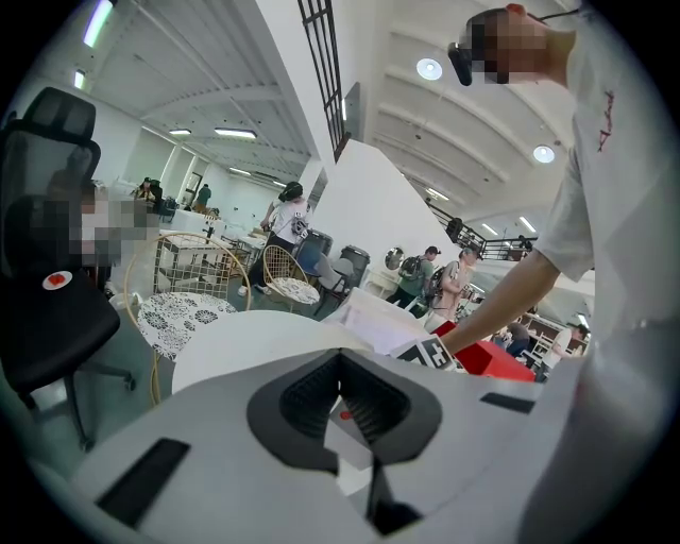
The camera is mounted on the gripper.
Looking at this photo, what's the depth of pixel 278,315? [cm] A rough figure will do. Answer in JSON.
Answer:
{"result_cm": 50}
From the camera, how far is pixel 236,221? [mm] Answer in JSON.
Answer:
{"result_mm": 5370}
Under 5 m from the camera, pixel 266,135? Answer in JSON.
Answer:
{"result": true}
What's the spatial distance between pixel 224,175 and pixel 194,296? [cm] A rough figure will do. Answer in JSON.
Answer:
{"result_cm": 671}
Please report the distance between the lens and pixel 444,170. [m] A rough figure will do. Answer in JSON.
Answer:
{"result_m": 5.30}
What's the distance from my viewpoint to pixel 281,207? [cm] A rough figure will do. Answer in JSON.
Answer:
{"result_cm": 169}
